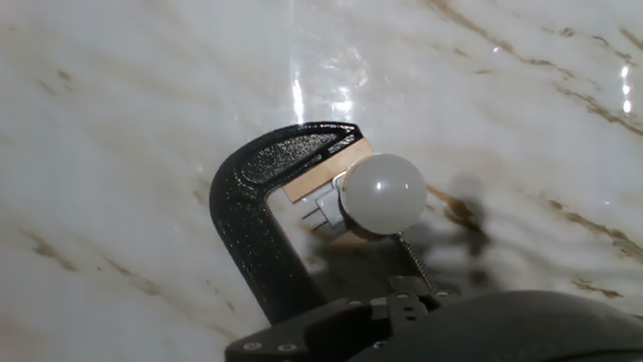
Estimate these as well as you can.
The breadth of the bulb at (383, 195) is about 0.05 meters.
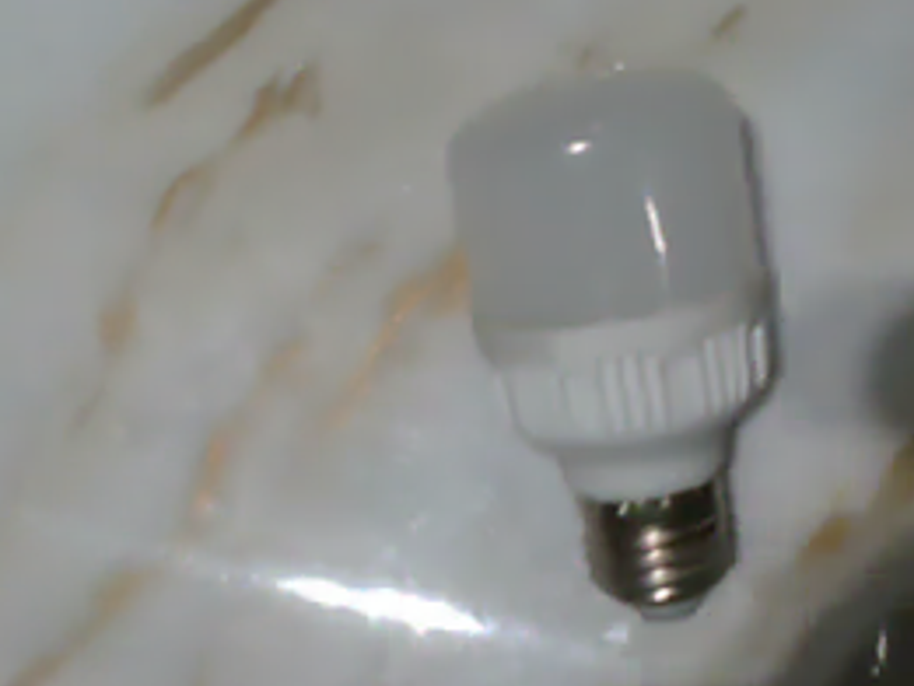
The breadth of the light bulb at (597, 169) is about 0.04 meters.
